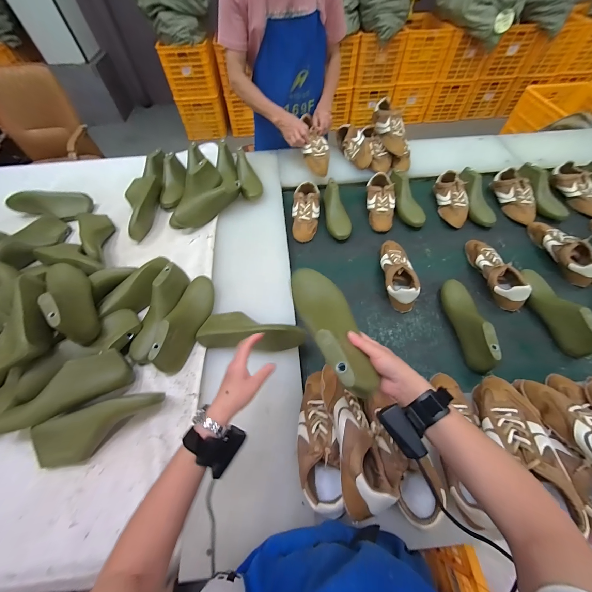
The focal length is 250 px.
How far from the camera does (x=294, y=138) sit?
3.119 feet

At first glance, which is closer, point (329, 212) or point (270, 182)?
point (329, 212)

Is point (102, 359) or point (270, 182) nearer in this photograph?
point (102, 359)

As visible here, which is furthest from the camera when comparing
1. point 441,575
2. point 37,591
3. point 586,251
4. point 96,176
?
point 96,176

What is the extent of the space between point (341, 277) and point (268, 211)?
1.147ft

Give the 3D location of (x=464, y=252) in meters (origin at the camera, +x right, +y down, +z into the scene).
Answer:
(0.573, -0.147, 0.859)

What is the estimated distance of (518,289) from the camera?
696 mm

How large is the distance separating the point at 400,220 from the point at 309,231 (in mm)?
353

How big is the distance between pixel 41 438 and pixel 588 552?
82.6 centimetres

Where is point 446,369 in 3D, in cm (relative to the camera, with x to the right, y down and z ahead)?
(39.0, 19.1, 65.6)

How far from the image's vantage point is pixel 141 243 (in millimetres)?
852

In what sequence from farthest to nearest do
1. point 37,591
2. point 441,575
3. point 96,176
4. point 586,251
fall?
point 96,176
point 586,251
point 441,575
point 37,591

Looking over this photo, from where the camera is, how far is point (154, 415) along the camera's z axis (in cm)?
56.4

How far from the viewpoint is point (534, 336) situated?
2.314 feet

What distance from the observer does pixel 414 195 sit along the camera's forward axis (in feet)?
3.487

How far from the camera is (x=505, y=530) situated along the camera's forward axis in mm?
275

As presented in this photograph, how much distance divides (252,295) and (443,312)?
55.4 cm

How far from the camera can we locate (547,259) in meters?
0.834

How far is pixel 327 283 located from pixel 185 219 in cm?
60.4

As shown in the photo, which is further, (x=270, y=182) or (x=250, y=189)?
(x=270, y=182)

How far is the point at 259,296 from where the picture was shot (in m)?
0.760

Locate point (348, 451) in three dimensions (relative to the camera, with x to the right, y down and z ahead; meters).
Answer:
(0.088, 0.260, 0.424)

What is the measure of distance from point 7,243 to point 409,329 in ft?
3.909
